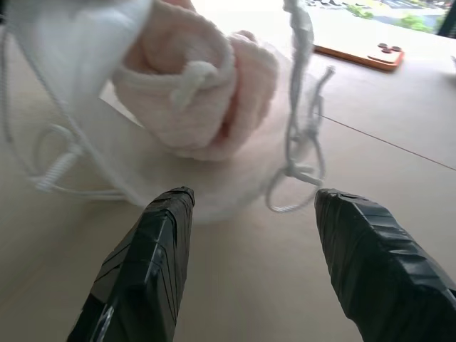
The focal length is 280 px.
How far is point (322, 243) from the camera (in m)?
0.093
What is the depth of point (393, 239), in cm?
6.3
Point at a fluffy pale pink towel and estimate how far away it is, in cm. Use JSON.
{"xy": [198, 85], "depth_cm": 14.1}
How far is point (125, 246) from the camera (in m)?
0.063
